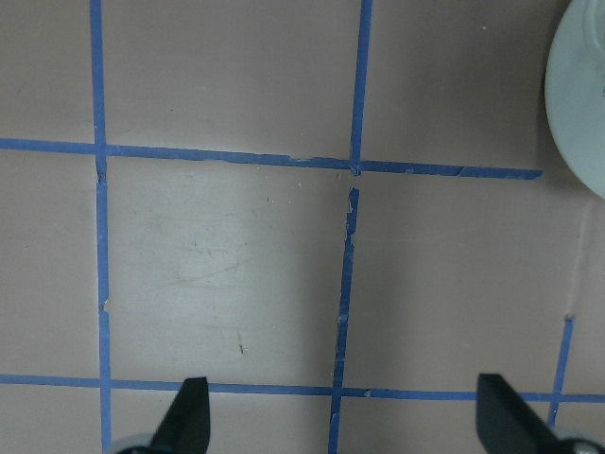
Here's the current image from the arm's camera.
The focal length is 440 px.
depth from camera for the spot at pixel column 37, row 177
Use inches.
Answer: 16.0 in.
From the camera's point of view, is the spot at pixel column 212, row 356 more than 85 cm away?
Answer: No.
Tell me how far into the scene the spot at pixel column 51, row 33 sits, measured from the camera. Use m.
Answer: 0.384 m.
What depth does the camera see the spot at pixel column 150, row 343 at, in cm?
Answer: 44.5 cm.
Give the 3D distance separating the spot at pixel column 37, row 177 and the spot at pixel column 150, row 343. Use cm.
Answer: 19.3 cm.
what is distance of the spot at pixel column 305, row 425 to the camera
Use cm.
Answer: 47.0 cm.
